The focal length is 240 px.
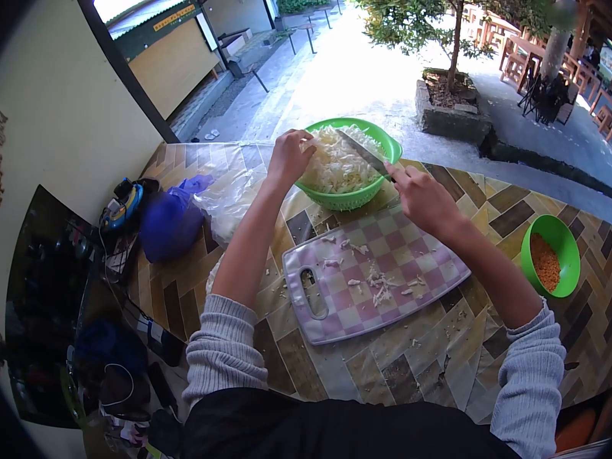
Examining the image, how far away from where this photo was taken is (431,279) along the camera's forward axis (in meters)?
0.40

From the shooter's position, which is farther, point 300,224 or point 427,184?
point 300,224

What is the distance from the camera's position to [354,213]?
51.9 cm

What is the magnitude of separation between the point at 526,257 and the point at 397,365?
13.09 inches

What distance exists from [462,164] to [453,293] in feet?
5.80

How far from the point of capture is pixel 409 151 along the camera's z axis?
6.030 ft

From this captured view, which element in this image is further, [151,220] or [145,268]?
[145,268]

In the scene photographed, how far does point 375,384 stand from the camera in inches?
13.67

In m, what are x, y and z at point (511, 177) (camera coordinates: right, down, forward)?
(1.721, -0.433, 1.385)

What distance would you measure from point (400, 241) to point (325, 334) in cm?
23.5

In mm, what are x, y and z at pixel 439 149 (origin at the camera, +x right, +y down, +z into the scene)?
(1194, -722, 1786)

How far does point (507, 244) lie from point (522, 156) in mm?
2331

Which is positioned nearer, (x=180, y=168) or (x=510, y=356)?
(x=510, y=356)

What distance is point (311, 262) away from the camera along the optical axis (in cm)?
47.4

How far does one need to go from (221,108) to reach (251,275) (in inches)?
221.02

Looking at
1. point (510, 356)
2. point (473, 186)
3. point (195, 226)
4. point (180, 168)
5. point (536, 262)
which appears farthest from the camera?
point (180, 168)

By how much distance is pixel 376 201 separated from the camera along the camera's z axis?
0.52 metres

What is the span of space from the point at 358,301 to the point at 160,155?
3.183 feet

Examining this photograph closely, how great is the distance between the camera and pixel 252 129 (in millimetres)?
3322

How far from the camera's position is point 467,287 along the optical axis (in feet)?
1.27

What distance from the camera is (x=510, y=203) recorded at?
0.44 meters

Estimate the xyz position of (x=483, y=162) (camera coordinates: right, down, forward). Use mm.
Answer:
(1645, -616, 1667)

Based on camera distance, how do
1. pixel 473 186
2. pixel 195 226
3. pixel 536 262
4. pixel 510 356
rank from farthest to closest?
1. pixel 195 226
2. pixel 473 186
3. pixel 536 262
4. pixel 510 356
